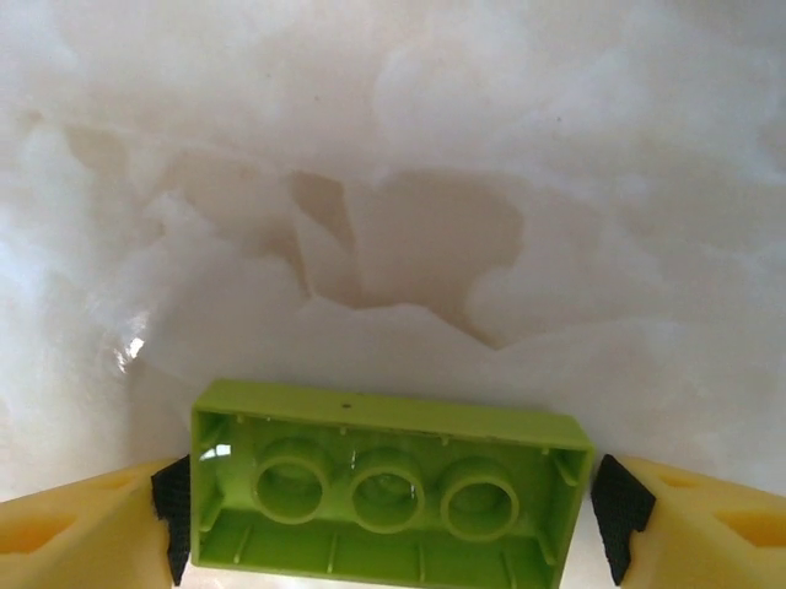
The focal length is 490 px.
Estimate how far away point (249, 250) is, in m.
0.082
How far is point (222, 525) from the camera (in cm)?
8.9
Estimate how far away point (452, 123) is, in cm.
7.6
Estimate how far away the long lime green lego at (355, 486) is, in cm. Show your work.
Real size ≈ 6.6 cm
Edge pixels: (192, 470), (578, 509)
Size in pixels = √((578 − 192)² + (509 − 470)²) = 388 px
Depth = focal length × real size / size in pixels = 490 × 6.6 / 388 = 8.3 cm
